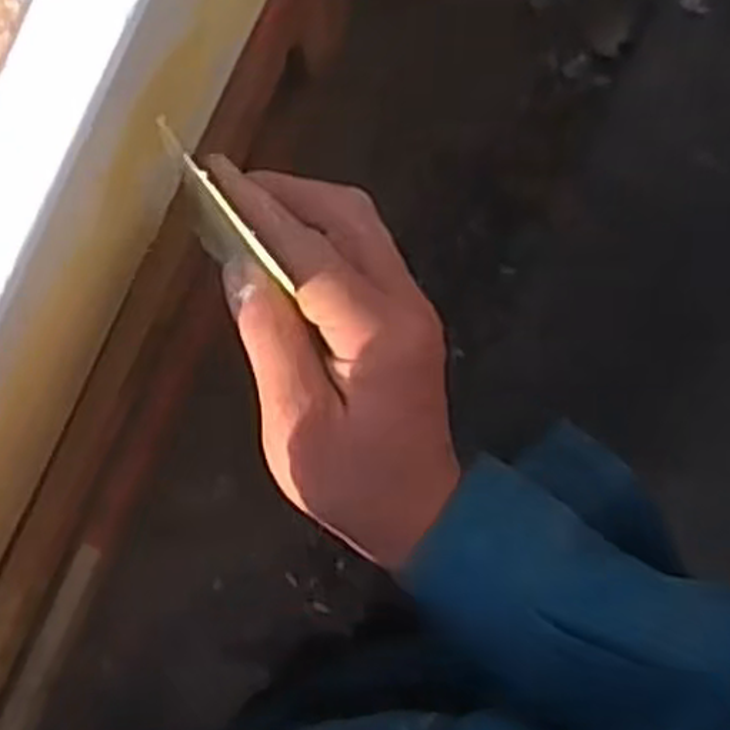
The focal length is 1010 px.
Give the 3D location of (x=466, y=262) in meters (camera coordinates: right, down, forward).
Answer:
(0.142, -0.145, 1.481)

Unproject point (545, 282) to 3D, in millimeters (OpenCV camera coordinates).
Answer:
(249, -114, 1460)

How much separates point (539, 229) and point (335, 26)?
1.643ft

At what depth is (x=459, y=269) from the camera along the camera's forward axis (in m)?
1.48

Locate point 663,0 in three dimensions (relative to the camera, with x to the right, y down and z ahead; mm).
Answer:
(404, -496, 1474)

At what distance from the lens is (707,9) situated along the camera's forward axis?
1.44 meters

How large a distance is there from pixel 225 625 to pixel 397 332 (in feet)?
4.18

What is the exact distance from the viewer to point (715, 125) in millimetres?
1425

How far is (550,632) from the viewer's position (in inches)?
15.29

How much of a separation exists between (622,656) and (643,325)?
1117mm

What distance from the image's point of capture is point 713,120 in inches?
56.19

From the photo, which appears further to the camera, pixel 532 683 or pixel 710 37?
pixel 710 37

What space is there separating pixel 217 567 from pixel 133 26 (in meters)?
1.30

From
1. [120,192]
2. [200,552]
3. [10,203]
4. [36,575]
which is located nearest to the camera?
[10,203]

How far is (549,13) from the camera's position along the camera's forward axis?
153.4 cm

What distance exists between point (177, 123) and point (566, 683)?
27.1cm

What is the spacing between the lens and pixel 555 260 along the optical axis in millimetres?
1463

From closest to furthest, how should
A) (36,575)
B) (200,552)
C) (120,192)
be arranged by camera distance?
(120,192)
(36,575)
(200,552)

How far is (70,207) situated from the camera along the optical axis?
0.35 m

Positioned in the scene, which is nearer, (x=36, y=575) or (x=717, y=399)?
(x=36, y=575)

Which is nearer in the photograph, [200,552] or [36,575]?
[36,575]

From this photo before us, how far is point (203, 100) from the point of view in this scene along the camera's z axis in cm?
43.5

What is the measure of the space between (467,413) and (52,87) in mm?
1145
